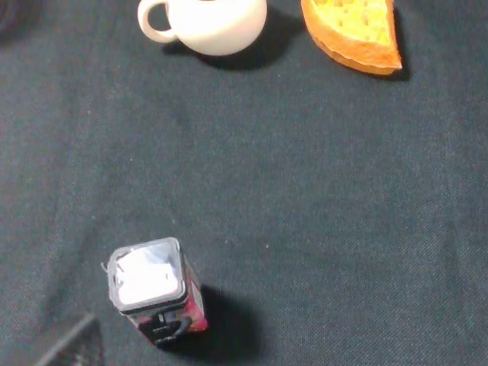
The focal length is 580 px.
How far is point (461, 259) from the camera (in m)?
0.43
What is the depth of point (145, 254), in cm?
35.1
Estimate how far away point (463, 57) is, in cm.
52.3
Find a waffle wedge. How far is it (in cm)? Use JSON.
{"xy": [353, 29], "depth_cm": 50.1}
